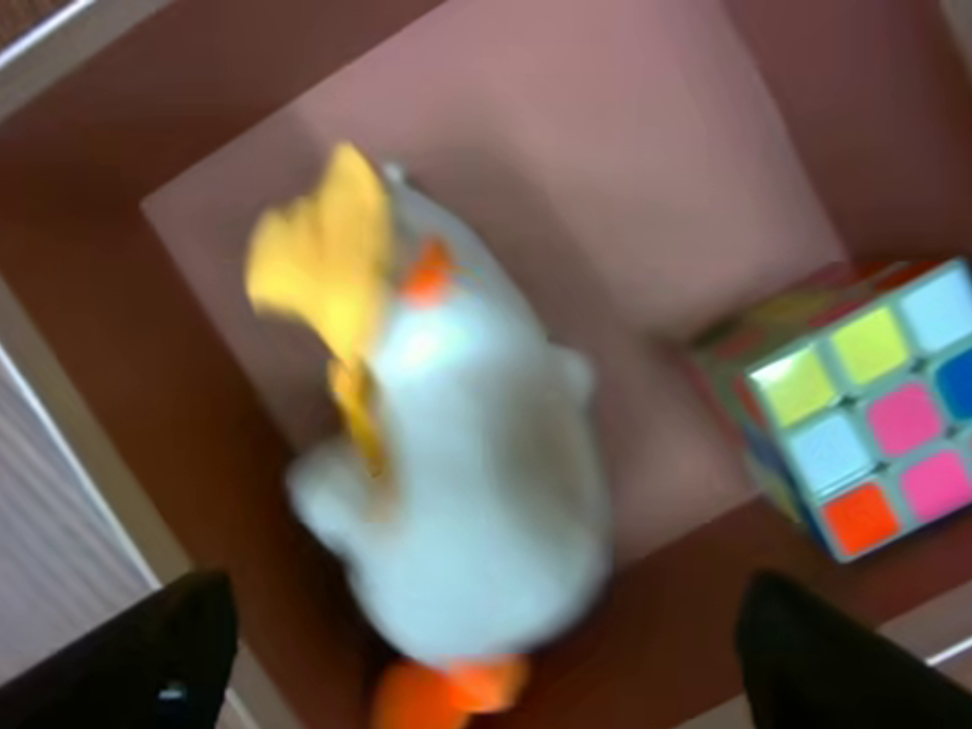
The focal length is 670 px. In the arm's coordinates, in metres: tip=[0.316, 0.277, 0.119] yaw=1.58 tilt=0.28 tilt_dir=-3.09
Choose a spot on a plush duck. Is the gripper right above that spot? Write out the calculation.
Plush duck: pixel (452, 499)
Spot straight below the gripper: (480, 476)
Gap right in the picture ≈ -0.006 m
Gap up in the picture ≈ -0.005 m
Picture right, in the arm's axes = (cos(yaw), sin(yaw)) = (cos(1.58), sin(1.58)) = (-0.009, 1.000)
Picture up, in the arm's axes = (-sin(yaw), cos(yaw)) = (-1.000, -0.009)
Move = gap right × picture right + gap up × picture up = -0.006 × (-0.009, 1.000) + (-0.005) × (-1.000, -0.009) = (0.005, -0.006) m
New position = tip + move = (0.316, 0.277) + (0.005, -0.006) = (0.321, 0.271) m
Distance to move = √(0.005² + (-0.006)²) = 0.008 m
Lined up (within 0.02 m)? 0.008 < 0.02, so yes
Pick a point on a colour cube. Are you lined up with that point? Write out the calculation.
Colour cube: pixel (860, 376)
Spot straight below the gripper: (480, 476)
Gap right in the picture ≈ 0.094 m
Gap up in the picture ≈ 0.022 m
Picture right, in the arm's axes = (cos(yaw), sin(yaw)) = (cos(1.58), sin(1.58)) = (-0.009, 1.000)
Picture up, in the arm's axes = (-sin(yaw), cos(yaw)) = (-1.000, -0.009)
Move = gap right × picture right + gap up × picture up = 0.094 × (-0.009, 1.000) + 0.022 × (-1.000, -0.009) = (-0.023, 0.094) m
New position = tip + move = (0.316, 0.277) + (-0.023, 0.094) = (0.293, 0.371) m
Distance to move = √((-0.023)² + 0.094²) = 0.097 m
Lined up (within 0.02 m)? 0.097 ≥ 0.02, so no
